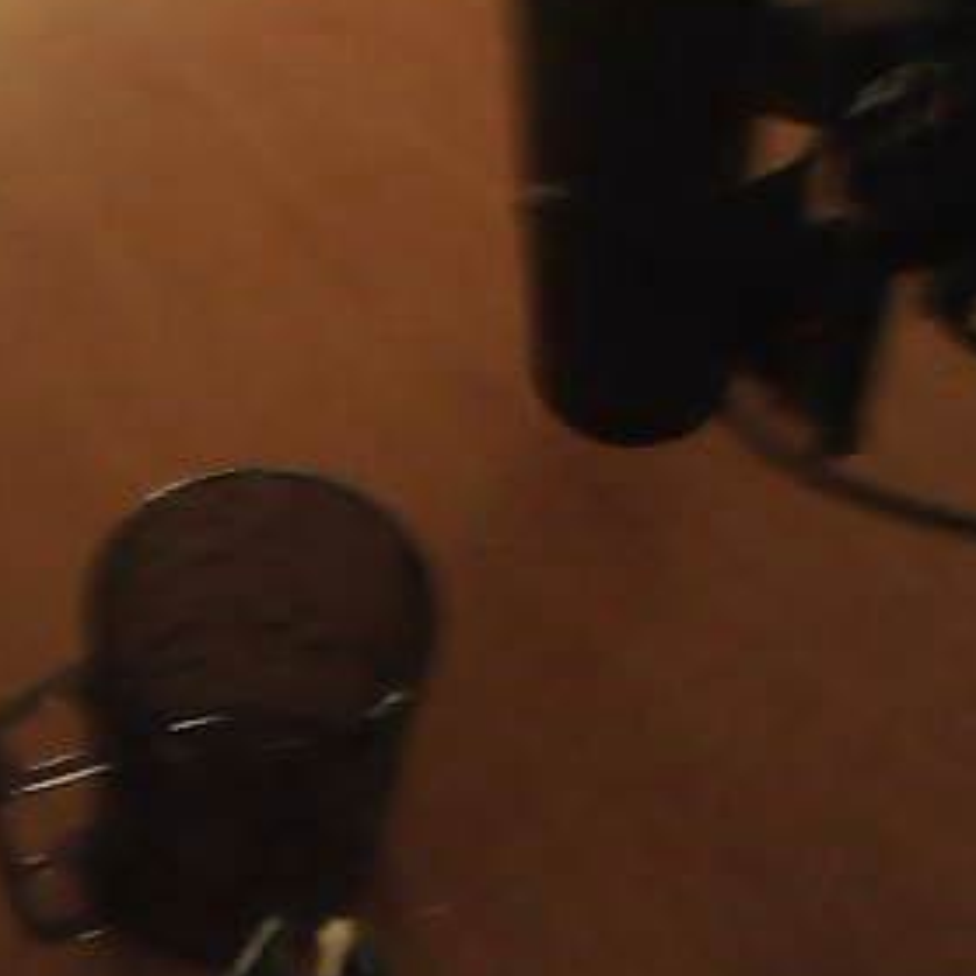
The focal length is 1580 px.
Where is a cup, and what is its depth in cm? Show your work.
Location: (264, 613)
Endpoints: (130, 932), (259, 471)
Size in pixels = √((259 - 130)² + (932 - 471)²) = 479 px
Physical size ≈ 11.7 cm
Distance = focal length · physical size / size in pixels = 1580 · 11.7 / 479 = 38.6 cm
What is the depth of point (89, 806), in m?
0.40
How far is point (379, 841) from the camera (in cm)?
40.7
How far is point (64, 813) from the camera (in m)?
0.40
